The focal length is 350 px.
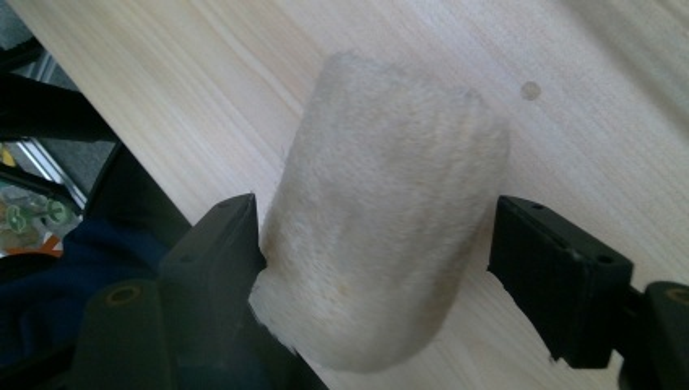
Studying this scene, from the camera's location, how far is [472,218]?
76 millimetres

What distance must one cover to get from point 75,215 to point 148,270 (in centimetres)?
122.2

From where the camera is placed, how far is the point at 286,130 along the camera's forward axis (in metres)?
0.154

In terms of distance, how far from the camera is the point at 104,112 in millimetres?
186

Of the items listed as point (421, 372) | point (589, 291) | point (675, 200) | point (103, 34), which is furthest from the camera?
point (103, 34)

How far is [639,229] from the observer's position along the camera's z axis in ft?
0.386

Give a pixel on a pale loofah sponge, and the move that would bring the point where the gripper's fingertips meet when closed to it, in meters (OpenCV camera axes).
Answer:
[382, 236], offset (-0.001, 0.000, -0.038)

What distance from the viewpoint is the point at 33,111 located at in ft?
1.075

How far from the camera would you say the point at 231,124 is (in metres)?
0.162

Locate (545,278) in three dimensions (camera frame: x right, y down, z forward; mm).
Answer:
(45, 18, 78)

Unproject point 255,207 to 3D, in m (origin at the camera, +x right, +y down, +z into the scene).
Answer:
(-0.024, 0.003, 0.095)

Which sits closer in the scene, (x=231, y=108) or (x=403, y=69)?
(x=403, y=69)

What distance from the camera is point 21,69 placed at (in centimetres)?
113.4

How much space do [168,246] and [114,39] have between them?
15.0 centimetres

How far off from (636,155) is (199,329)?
0.452ft

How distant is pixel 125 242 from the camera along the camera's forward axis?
10.89 inches

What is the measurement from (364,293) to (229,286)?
0.029 meters

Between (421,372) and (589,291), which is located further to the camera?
(421,372)
